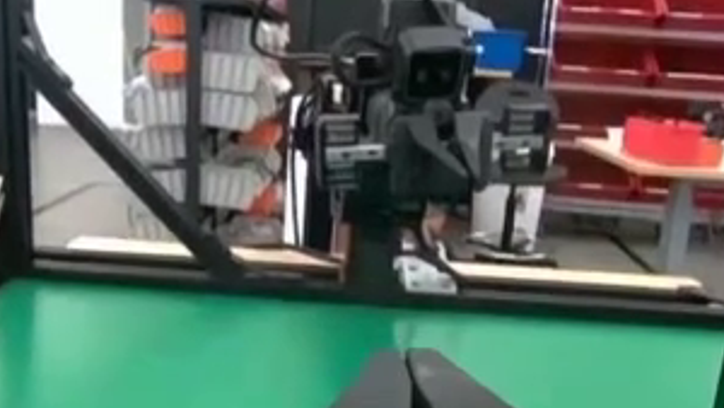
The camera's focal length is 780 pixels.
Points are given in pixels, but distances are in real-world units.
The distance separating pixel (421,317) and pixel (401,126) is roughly 8.4 inches.
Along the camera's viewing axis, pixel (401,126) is 22.9 inches out.
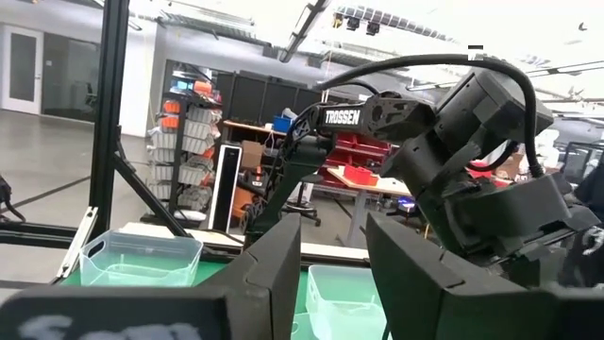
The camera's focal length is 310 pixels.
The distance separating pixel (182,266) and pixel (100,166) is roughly 10.6 inches.
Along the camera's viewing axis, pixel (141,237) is 26.4 inches out.
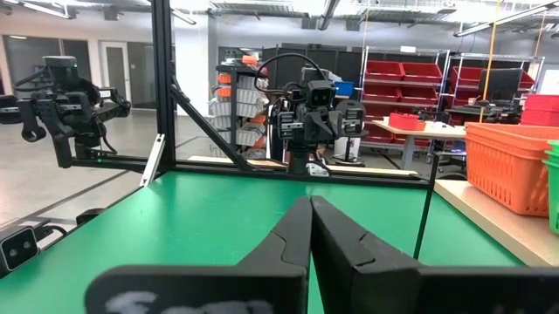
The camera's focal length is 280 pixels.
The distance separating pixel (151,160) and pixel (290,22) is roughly 180.4 inches.
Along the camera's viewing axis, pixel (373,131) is 152.3 inches out.
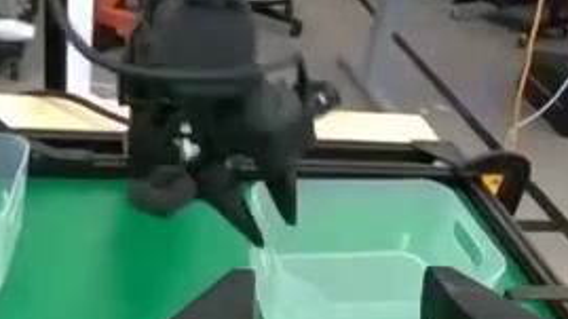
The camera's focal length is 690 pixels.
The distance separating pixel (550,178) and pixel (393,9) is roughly 35.5 inches.
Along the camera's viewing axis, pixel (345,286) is 23.0 inches out.
